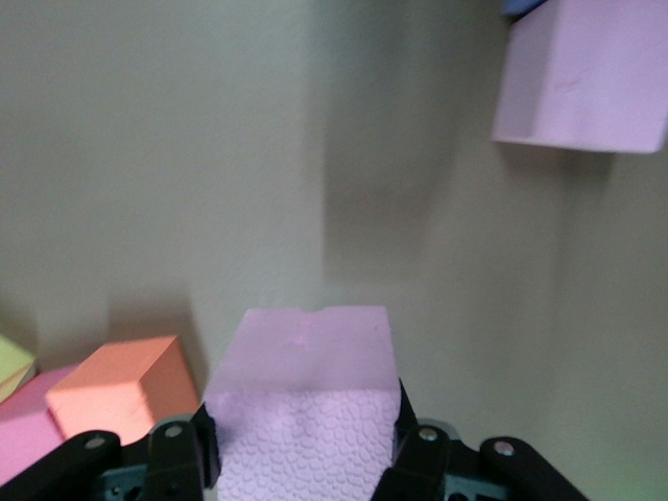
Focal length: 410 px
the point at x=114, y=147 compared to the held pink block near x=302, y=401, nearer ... The held pink block near x=302, y=401.
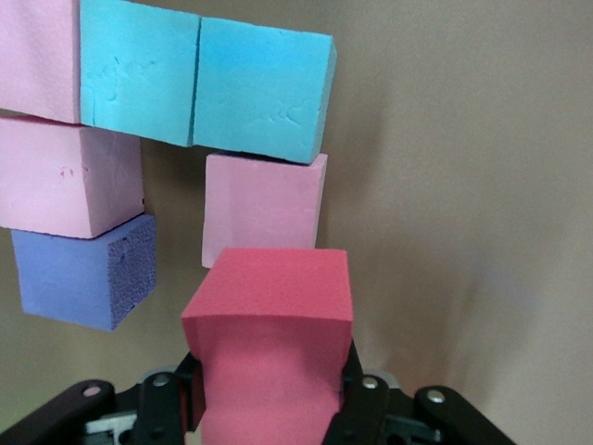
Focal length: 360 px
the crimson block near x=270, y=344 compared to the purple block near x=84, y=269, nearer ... The crimson block.
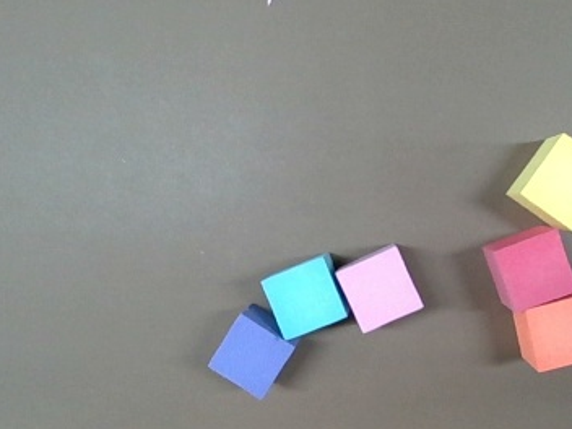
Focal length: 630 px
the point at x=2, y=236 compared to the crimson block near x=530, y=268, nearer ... The crimson block near x=530, y=268.
